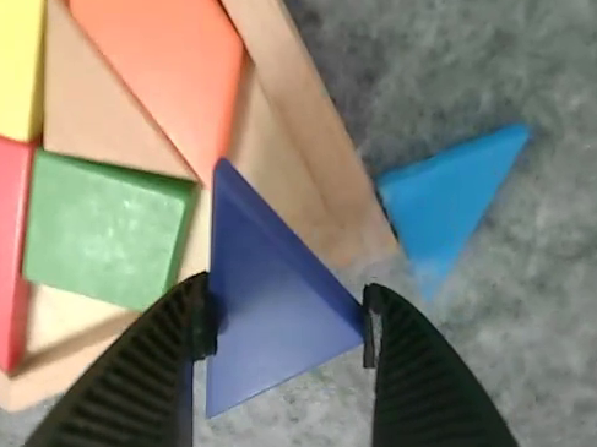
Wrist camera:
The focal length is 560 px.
Is the dark blue triangle at (264, 271) located more distant from the camera compared to the surface at (363, 173)? True or false? false
Range to the grey worktop at (593, 63) in cm? 12.3 centimeters
I want to know how far the surface at (407, 232) is from the light blue triangle at (446, 196). Measure in cm. 1.3 centimeters
I'd like to know the distance between the square wooden tray at (298, 99) and the surface at (218, 431). Measure in cm. 11.2 centimeters
Now determine: the surface at (517, 259) or the square wooden tray at (298, 99), which is farther from the camera? the surface at (517, 259)
At what distance from the camera does the surface at (396, 31) appear in cm? 12.1 centimeters
Looking at this photo, what's the depth of the light blue triangle at (446, 196) in cm? 13.1 centimeters
